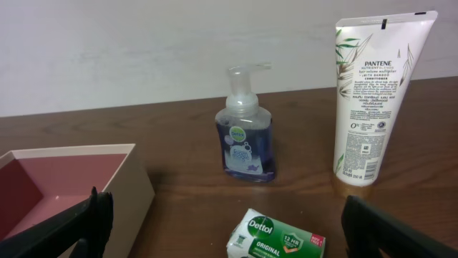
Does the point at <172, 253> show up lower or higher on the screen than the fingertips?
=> lower
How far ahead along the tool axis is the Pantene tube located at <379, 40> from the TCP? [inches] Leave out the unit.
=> 5.9
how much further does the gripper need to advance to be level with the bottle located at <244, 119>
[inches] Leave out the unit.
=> 7.7
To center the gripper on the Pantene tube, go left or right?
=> right
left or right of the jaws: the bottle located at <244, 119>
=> right
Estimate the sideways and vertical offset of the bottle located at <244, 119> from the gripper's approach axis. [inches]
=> 0.8 to the right, 1.6 down
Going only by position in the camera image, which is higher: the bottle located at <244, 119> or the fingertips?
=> the bottle located at <244, 119>
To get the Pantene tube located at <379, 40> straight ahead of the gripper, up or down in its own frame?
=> up
